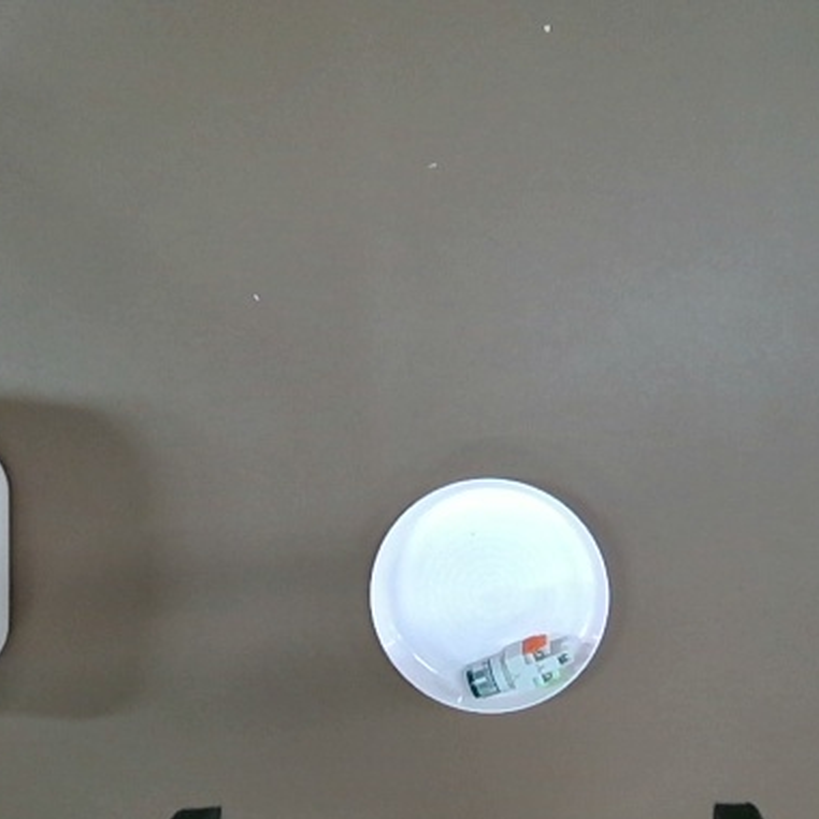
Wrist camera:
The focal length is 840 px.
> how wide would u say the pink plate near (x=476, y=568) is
18.5 cm
